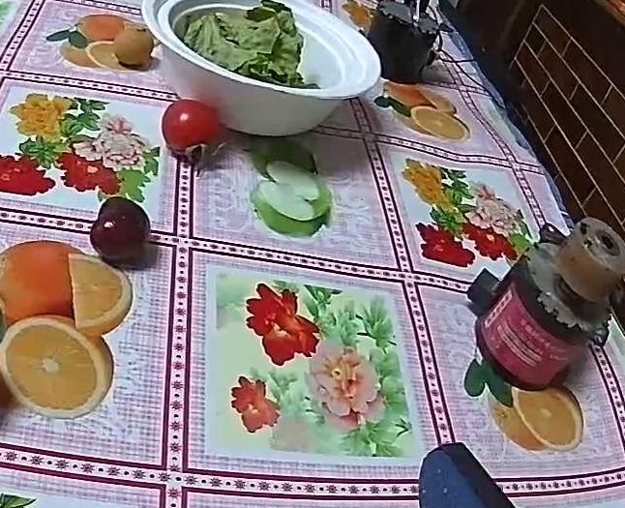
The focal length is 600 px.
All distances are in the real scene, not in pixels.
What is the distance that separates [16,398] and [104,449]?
39 mm

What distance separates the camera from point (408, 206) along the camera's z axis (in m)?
0.37

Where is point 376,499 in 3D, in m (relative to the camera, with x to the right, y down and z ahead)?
(0.030, 0.098, 0.228)

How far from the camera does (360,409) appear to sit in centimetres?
25.8

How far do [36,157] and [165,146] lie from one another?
0.08 metres

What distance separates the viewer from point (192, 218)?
302 mm

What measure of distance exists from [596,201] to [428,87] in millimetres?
670

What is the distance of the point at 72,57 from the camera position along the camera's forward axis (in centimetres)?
36.0

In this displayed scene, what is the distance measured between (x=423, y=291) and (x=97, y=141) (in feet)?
0.66

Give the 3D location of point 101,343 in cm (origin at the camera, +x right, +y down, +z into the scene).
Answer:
(-8.6, 3.7, 23.3)

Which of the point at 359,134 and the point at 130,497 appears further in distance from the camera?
the point at 359,134

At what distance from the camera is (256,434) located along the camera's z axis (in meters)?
0.23

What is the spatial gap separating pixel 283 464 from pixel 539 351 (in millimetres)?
141

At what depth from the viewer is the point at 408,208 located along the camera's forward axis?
0.37 metres

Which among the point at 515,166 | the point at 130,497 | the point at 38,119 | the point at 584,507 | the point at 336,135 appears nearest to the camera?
the point at 130,497

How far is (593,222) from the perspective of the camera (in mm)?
261

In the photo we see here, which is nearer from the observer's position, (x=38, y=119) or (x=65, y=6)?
(x=38, y=119)

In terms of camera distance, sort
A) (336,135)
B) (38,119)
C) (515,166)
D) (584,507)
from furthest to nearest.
(515,166)
(336,135)
(38,119)
(584,507)

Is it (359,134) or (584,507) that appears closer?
(584,507)

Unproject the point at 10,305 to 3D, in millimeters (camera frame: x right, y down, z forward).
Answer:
(-126, 21, 227)

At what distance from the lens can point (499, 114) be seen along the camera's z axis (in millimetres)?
516

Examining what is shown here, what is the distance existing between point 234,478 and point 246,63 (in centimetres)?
23.3

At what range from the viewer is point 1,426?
19.1cm
